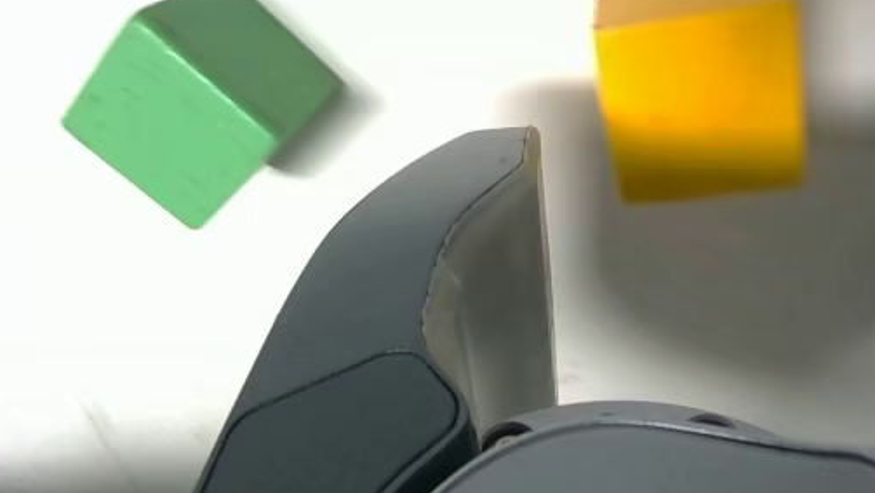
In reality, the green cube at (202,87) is five centimetres wide.
